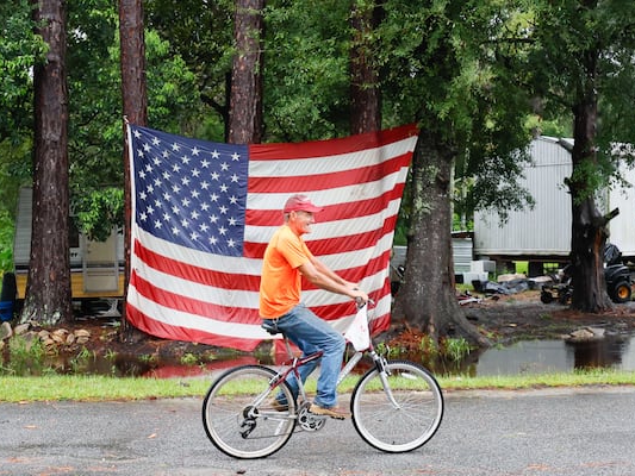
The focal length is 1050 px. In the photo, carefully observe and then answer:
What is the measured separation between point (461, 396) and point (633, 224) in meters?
26.8

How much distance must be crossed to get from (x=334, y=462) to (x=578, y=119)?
18.2 meters

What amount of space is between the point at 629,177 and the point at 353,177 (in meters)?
20.3

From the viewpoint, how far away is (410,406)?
313 inches

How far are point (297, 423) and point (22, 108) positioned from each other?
16044mm

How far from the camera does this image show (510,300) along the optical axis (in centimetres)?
3007

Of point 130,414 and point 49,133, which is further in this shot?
point 49,133

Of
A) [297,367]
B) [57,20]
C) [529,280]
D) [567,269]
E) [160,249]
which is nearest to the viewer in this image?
[297,367]

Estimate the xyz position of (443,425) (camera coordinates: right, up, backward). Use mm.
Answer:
(1095, -1627, -9095)

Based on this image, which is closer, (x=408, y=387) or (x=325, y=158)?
(x=408, y=387)

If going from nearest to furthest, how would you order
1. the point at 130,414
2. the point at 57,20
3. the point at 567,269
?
1. the point at 130,414
2. the point at 57,20
3. the point at 567,269

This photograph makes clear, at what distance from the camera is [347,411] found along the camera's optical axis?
27.4 ft

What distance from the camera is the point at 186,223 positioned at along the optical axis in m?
16.5

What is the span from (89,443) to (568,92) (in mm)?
17332

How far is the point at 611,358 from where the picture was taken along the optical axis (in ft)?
53.8

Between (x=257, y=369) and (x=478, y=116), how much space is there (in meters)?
12.7

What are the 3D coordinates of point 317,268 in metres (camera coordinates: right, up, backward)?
(0.00, -0.23, -7.82)

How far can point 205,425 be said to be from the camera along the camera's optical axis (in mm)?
7556

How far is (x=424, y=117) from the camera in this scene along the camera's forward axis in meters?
17.7

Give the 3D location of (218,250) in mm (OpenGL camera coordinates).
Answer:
(-1582, -200, -16729)

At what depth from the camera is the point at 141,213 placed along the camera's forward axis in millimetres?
16509

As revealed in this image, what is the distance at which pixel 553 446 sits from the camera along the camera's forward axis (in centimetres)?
814

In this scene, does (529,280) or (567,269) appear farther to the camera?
(529,280)
